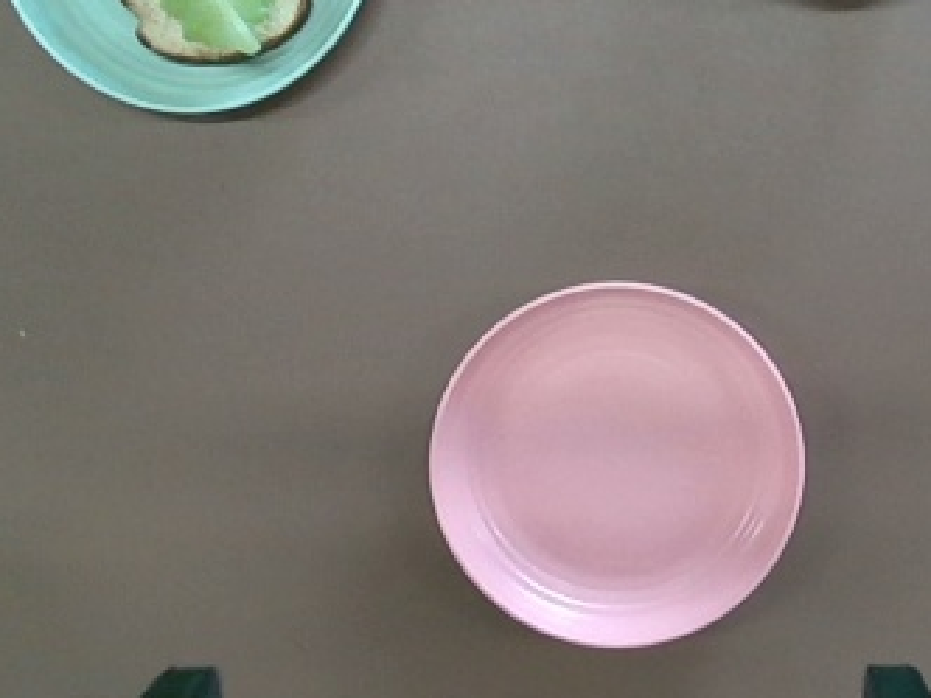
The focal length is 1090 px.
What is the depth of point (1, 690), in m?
0.616
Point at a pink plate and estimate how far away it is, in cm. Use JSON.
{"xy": [615, 435], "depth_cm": 59.6}
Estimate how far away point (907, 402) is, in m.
0.595
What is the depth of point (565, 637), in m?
0.583
